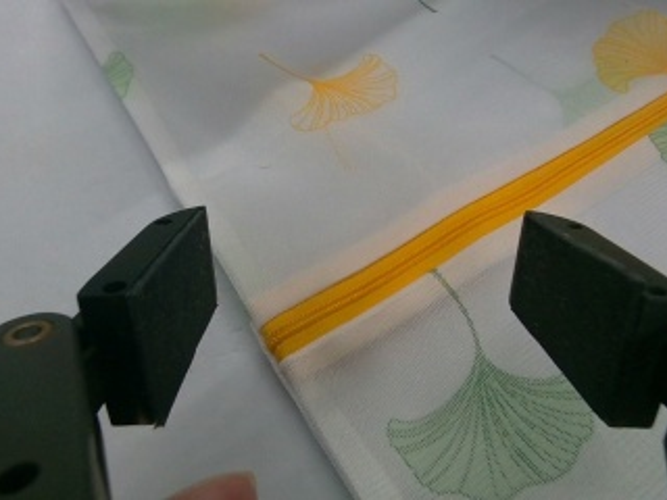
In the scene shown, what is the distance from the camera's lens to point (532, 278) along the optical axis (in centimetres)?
9.8

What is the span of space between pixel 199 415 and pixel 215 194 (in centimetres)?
7.7

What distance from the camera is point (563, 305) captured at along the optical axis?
3.50 inches

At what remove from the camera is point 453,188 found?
0.16 meters

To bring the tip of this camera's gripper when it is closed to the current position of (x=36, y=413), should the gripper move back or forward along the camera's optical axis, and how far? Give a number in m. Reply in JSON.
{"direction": "back", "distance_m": 0.056}

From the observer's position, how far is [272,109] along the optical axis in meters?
0.19

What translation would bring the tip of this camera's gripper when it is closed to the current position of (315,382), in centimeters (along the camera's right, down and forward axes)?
(-1.5, 3.5, 1.4)

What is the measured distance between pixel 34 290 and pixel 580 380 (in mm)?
156

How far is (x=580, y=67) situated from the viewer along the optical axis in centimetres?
19.2

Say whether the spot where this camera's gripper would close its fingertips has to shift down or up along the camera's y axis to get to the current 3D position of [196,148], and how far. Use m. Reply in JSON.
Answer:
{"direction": "up", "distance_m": 0.041}

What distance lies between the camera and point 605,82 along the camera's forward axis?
0.610 feet

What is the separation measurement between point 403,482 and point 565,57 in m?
0.18

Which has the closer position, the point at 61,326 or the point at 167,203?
the point at 61,326

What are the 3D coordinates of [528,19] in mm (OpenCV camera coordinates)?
(91, -108, 211)

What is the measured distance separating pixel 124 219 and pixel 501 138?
14.2 cm

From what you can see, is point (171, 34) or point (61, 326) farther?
point (171, 34)

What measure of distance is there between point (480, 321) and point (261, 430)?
0.07m

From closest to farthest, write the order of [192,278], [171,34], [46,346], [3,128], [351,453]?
[46,346], [192,278], [351,453], [3,128], [171,34]

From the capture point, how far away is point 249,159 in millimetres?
172

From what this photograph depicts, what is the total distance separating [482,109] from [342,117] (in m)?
0.06

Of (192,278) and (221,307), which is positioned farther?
(221,307)

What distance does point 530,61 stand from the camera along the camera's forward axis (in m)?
0.20

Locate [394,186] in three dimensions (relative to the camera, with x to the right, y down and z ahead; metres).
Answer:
(0.022, -0.023, 0.162)

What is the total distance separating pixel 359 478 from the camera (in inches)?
4.43

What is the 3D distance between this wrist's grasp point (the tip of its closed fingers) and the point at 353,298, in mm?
30

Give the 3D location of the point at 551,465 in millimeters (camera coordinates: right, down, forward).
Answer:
(54, 54, 112)

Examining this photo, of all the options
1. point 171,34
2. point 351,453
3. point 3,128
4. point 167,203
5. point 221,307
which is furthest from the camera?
point 171,34
